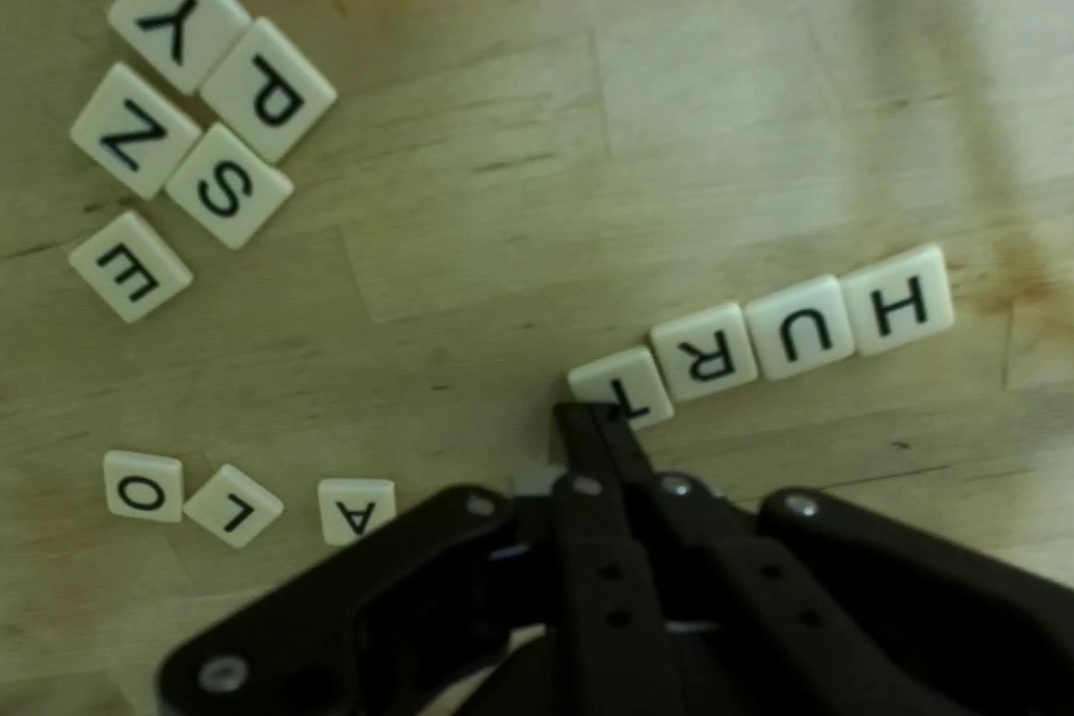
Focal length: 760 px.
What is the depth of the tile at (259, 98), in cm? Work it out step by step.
Real size ≈ 1.9 cm
Endpoints: (232, 128), (302, 54)
Size in pixels = √((302 - 232)² + (128 - 54)²) = 102 px
Depth = focal length · real size / size in pixels = 760 · 1.9 / 102 = 14.2 cm
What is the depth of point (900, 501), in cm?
18.1
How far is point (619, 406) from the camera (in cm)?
16.4
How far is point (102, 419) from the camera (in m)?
0.18
